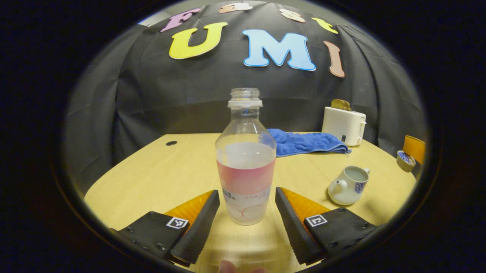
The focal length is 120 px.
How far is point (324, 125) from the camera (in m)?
0.559
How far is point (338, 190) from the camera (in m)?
0.160
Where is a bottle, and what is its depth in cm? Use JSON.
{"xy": [245, 145], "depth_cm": 10.3}
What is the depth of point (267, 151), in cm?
10.7
